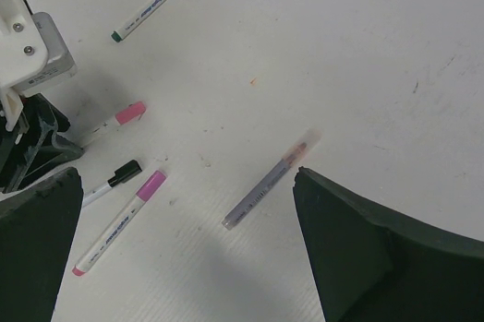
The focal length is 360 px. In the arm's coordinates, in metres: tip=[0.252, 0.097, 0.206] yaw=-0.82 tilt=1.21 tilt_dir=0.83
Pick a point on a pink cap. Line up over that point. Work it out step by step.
Pink cap: at (151, 185)
Spot straight below the gripper: (229, 217)
Gap right in the image ≈ -0.073 m
Gap up in the image ≈ 0.031 m
Image right, in the arm's axes = (cos(yaw), sin(yaw)) = (cos(-0.82), sin(-0.82)) = (0.682, -0.731)
Image up, in the arm's axes = (-sin(yaw), cos(yaw)) = (0.731, 0.682)
Move = gap right × image right + gap up × image up = -0.073 × (0.682, -0.731) + 0.031 × (0.731, 0.682) = (-0.027, 0.075) m
Target = tip + move = (0.252, 0.097) + (-0.027, 0.075) = (0.225, 0.172) m
Length of the move = √((-0.027)² + 0.075²) = 0.080 m
Already lined up (within 0.02 m)? 0.080 ≥ 0.02, so no
